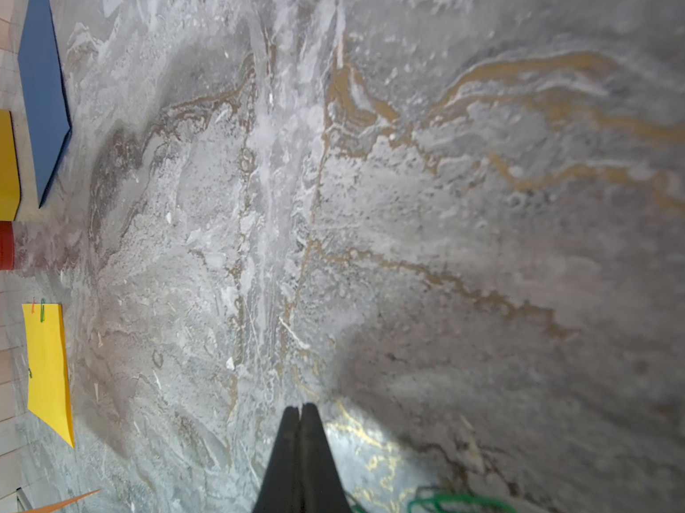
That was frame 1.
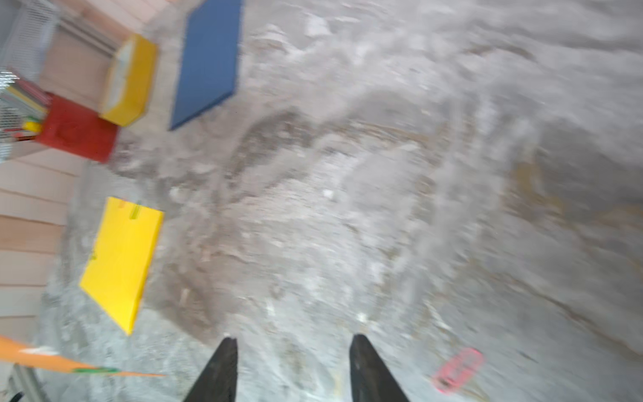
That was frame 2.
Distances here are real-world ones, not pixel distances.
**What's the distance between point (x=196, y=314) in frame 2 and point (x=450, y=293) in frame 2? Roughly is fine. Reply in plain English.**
Best guess: 24 cm.

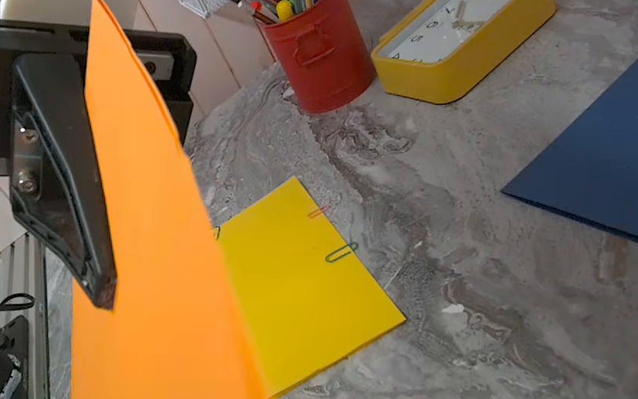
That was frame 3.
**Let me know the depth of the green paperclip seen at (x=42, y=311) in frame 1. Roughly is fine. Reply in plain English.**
It's 33 cm away.

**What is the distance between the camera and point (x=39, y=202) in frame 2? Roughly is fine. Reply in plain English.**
Point (x=39, y=202) in frame 2 sits about 60 cm away.

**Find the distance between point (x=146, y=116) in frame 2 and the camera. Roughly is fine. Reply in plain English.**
Point (x=146, y=116) in frame 2 sits about 48 cm away.

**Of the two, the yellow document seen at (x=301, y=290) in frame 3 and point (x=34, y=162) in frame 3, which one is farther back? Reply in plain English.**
The yellow document seen at (x=301, y=290) in frame 3 is more distant.

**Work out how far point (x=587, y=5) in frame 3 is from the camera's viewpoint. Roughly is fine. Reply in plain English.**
57 cm or so.

